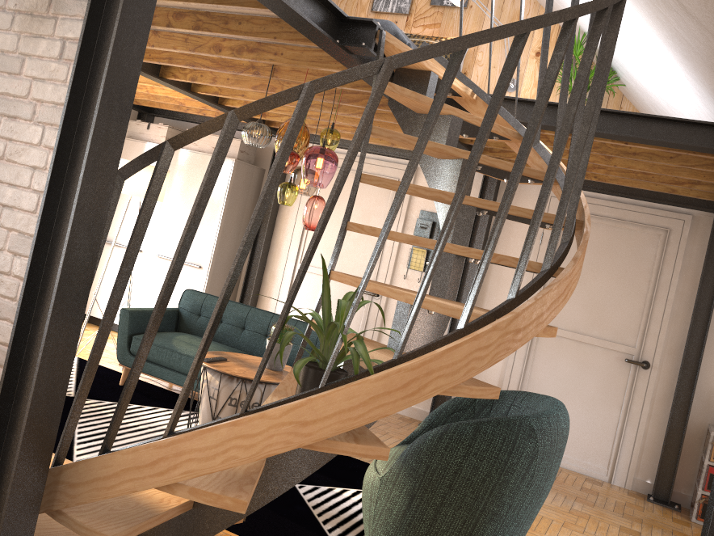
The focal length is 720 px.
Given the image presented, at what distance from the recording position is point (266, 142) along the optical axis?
4490 millimetres

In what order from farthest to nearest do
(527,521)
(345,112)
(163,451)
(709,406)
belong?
(709,406), (345,112), (527,521), (163,451)

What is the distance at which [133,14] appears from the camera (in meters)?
2.13

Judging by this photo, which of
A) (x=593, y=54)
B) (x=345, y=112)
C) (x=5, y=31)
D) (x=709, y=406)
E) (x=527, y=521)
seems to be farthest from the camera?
(x=709, y=406)

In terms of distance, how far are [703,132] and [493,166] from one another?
123 centimetres

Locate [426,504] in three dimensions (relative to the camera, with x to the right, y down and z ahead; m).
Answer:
(0.30, 1.02, 3.15)

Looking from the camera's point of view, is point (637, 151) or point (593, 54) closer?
point (593, 54)

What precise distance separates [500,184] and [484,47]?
4.27 feet

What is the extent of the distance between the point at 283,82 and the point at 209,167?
9.74 ft

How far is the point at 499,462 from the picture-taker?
3056 millimetres

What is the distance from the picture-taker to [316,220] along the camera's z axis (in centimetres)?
455

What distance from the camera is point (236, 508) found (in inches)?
86.2

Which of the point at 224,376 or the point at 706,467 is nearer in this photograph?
the point at 224,376

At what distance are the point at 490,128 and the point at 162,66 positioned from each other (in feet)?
12.7

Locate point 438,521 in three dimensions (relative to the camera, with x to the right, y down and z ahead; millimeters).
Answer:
(355, 1092, 3139)

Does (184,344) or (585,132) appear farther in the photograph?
(184,344)

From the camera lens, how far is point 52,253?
220 centimetres

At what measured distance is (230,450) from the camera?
2.16m

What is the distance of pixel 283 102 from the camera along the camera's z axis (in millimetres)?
2200

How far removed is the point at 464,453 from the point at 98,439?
2.36m

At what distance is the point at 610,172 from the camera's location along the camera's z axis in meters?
5.24

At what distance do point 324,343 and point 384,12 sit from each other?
5.39 meters

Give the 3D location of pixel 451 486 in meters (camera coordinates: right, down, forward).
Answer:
(0.40, 0.93, 3.10)
